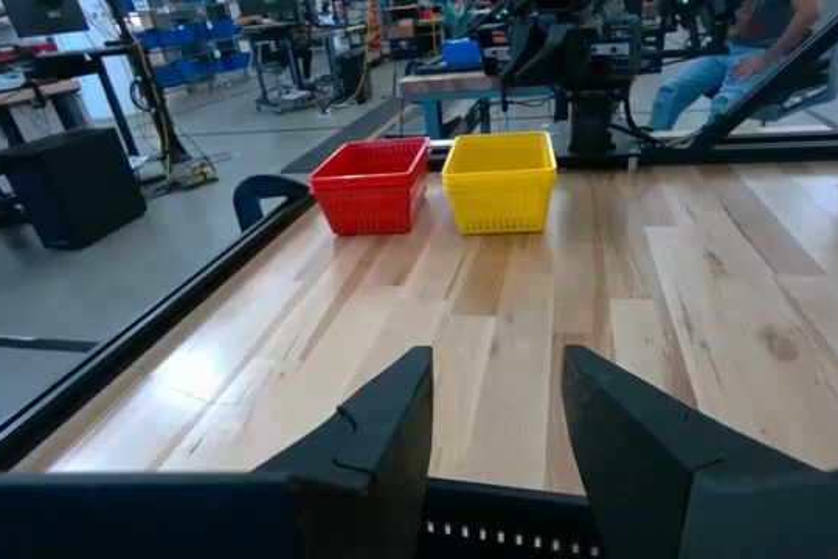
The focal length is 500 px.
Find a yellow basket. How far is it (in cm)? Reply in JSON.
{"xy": [480, 179], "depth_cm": 50.2}
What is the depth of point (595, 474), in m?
0.087
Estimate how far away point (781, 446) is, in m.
0.272
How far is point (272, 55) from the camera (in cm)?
488.3
